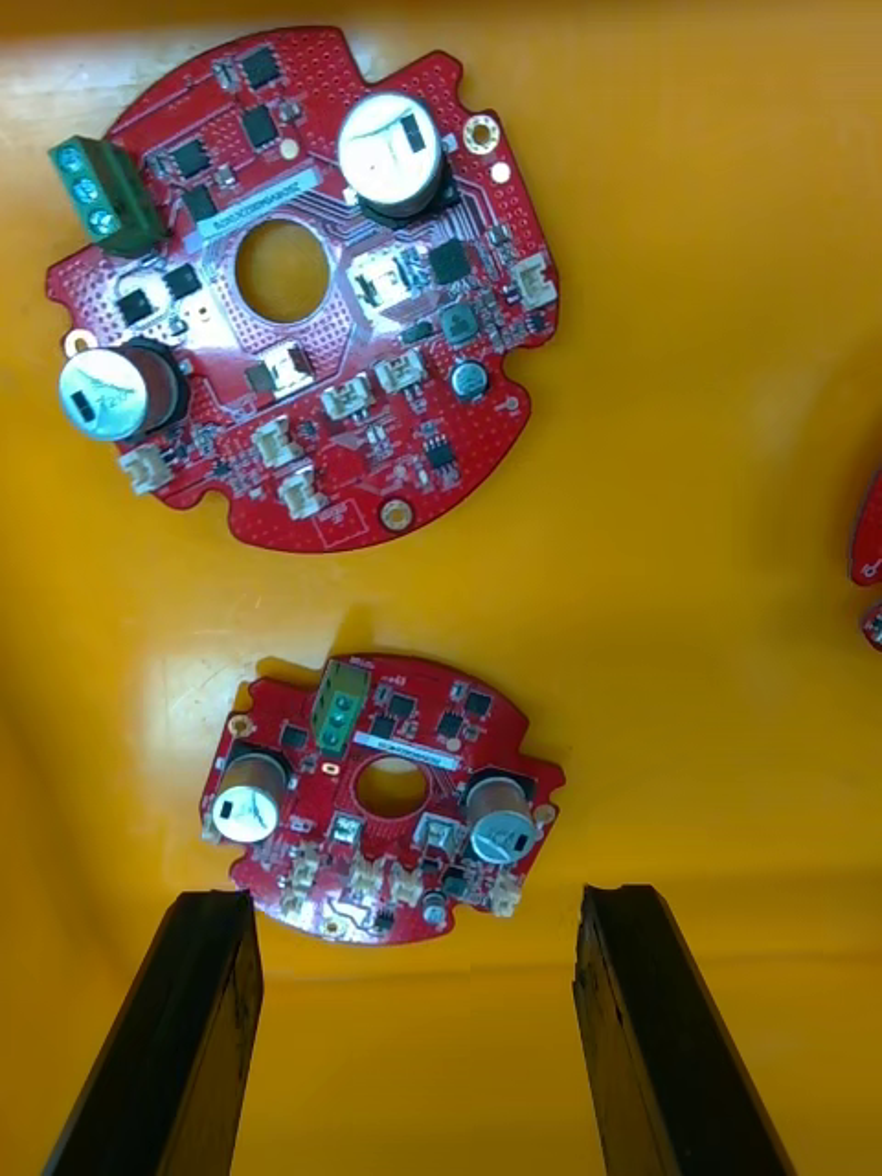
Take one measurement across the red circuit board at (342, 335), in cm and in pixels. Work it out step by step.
Actual size ≈ 9.0 cm
Edge pixels: (195, 59), (438, 515)
Size in pixels = √((438 - 195)² + (515 - 59)²) = 517 px
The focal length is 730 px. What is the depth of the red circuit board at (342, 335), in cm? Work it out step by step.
Depth = focal length · actual size / size in pixels = 730 · 9.0 / 517 = 12.7 cm
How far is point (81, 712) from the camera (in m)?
0.190
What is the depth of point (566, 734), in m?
0.190
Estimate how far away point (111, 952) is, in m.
0.233
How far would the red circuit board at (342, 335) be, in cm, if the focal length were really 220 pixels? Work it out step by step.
Depth = focal length · actual size / size in pixels = 220 · 9.0 / 517 = 3.8 cm
